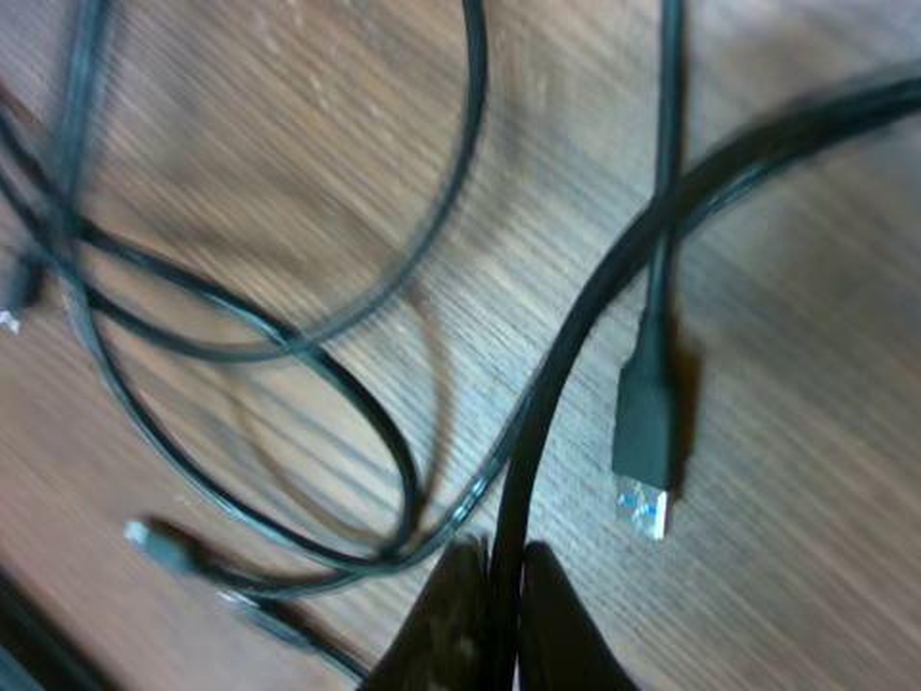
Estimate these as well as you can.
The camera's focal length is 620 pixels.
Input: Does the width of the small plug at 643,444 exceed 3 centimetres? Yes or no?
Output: No
